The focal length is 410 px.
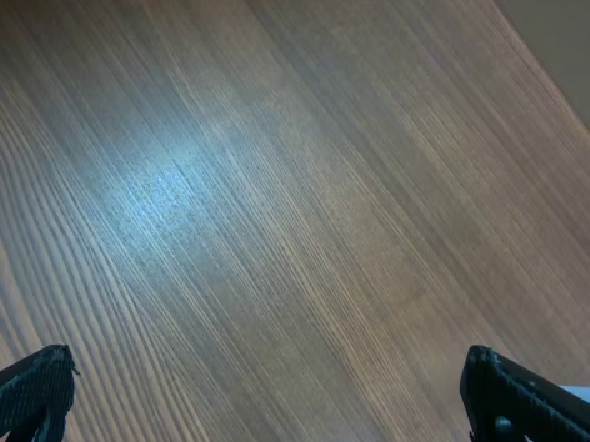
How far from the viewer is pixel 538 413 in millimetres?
72

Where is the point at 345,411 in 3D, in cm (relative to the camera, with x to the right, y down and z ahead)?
(4.1, 15.5, 33.0)

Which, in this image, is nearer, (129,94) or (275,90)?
(129,94)

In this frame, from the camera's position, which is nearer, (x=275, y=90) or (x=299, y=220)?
(x=299, y=220)

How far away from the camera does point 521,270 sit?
15.91 inches

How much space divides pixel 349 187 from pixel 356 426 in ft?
0.668

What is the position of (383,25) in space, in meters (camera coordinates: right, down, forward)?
(0.093, -0.209, 0.439)

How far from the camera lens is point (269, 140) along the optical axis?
0.373 meters

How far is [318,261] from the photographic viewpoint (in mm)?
356

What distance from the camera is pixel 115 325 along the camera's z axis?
0.304 m

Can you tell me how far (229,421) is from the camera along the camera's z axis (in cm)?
30.7

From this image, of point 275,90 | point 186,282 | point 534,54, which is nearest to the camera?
point 186,282

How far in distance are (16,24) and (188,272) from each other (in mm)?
269

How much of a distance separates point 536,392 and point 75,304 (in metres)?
0.312

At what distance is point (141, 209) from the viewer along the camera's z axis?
0.330 m

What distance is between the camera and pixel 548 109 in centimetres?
46.5

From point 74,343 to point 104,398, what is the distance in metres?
0.047

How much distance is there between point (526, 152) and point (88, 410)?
475 mm

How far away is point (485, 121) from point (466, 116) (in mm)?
22

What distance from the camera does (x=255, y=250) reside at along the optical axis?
0.345m

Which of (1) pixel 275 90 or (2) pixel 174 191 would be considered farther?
(1) pixel 275 90

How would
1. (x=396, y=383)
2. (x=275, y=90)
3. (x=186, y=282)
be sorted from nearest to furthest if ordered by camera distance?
(x=186, y=282) → (x=396, y=383) → (x=275, y=90)

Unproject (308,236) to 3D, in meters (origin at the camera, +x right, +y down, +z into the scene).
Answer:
(0.011, 0.014, 0.359)
